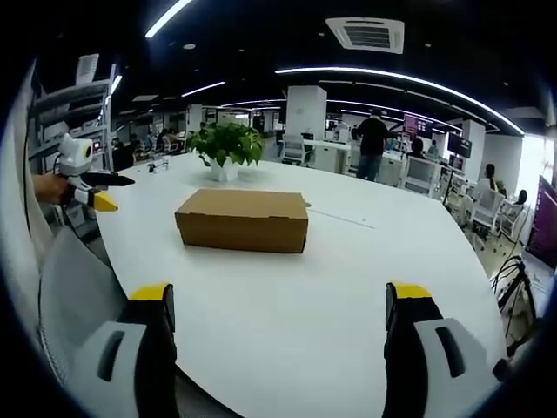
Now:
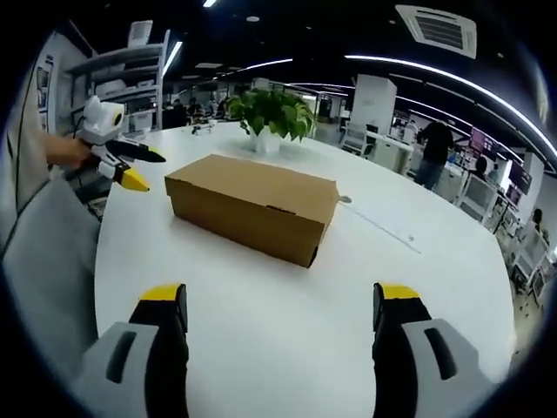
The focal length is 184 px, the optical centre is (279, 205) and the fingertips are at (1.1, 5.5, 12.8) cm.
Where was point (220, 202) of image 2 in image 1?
[225, 222]
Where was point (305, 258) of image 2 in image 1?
[296, 247]
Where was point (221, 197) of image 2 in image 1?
[228, 218]
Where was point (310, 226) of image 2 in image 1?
[299, 223]
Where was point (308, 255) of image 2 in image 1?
[299, 244]
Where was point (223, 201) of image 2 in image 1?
[228, 221]
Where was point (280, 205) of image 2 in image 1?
[275, 214]
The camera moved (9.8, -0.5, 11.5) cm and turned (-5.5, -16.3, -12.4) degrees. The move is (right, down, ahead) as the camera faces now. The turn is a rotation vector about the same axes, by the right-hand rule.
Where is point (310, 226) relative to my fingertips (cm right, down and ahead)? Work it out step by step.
Same point in image 1: (299, 223)
Lens distortion: small
With the camera's turn undone = (299, 223) rotated by (5.5, 16.3, 12.4) degrees = (352, 216)
Disparity in x = 352 - 310 = 42 px
Pixels from centre = 352 - 279 = 73 px
Depth = (focal length * move right - pixels from centre * move ahead) / disparity = (184 * 9.8 - 73 * 11.5) / 42 = (1803.2 - 839.5) / 42 = 963.7 / 42 = 22.9 cm
Right of the camera = (x - centre x) * depth / focal length = (310 - 279) * 22.9 / 184 = 3.9 cm
Down from the camera = (y - centre y) * depth / focal length = (226 - 205) * 22.9 / 184 = 2.6 cm
Offset = (right, down, depth) - fingertips = (3.9, 2.6, 22.9) - (1.1, 5.5, 12.8) = (2.8, -2.9, 10.1) cm
Between the fingers? no
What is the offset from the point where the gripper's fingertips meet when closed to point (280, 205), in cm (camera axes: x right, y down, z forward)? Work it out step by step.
Same point in image 1: (275, 214)
Lens distortion: small
With the camera's turn undone = (275, 214) rotated by (5.5, 16.3, 12.4) degrees = (328, 201)
Disparity in x = 328 - 280 = 48 px
Pixels from centre = 328 - 279 = 49 px
Depth = (focal length * move right - pixels from centre * move ahead) / disparity = (184 * 9.8 - 49 * 11.5) / 48 = (1803.2 - 563.5) / 48 = 1239.7 / 48 = 25.8 cm
Right of the camera = (x - centre x) * depth / focal length = (280 - 279) * 25.8 / 184 = 0.1 cm
Down from the camera = (y - centre y) * depth / focal length = (205 - 205) * 25.8 / 184 = 0.0 cm
Offset = (right, down, depth) - fingertips = (0.1, 0.0, 25.8) - (1.1, 5.5, 12.8) = (-1.0, -5.5, 13.0) cm
Between the fingers? no
